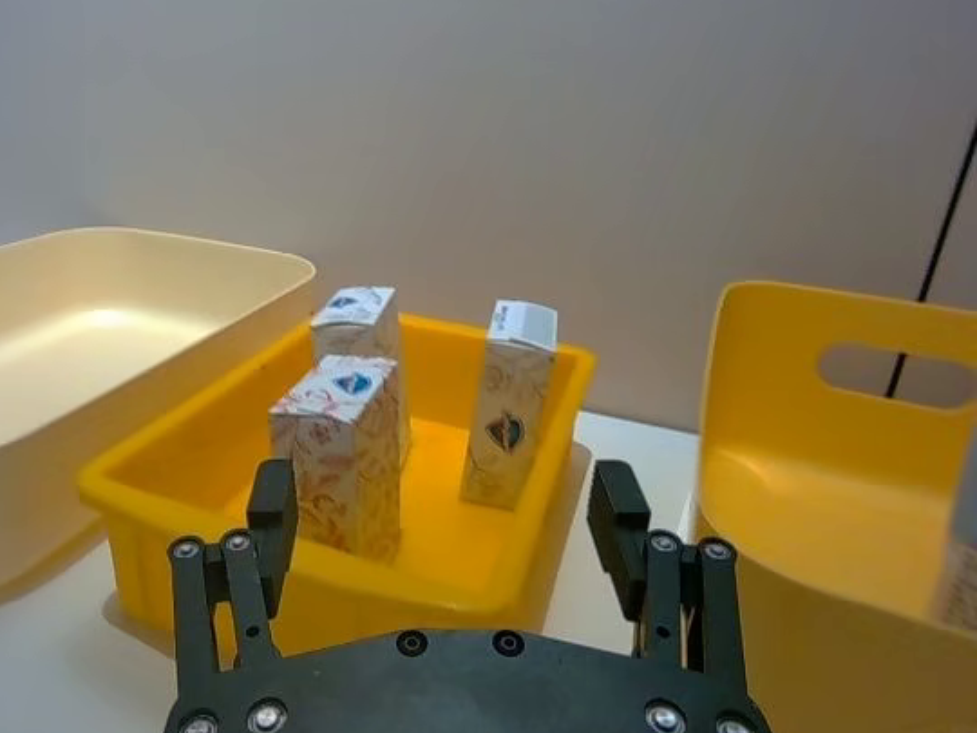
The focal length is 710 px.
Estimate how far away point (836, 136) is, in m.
0.401
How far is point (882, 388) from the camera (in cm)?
43.7
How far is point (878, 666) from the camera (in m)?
0.179
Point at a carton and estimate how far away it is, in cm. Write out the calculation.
Position in the image: (525, 330)
Edges: (492, 506), (528, 303)
Size in pixels = √((528 − 492)² + (506 − 303)²) = 206 px
True size ≈ 11.3 cm
Distance = focal length × true size / size in pixels = 710 × 11.3 / 206 = 38.9 cm
